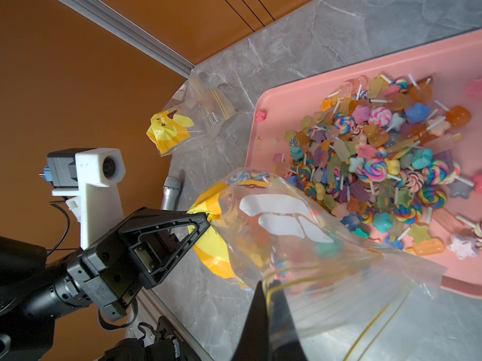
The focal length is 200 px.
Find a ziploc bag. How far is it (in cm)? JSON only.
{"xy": [184, 127], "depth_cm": 47.8}
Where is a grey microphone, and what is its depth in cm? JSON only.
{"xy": [172, 186], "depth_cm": 58.9}
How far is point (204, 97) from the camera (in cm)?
50.8
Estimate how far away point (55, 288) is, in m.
0.203
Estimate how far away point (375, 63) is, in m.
0.303
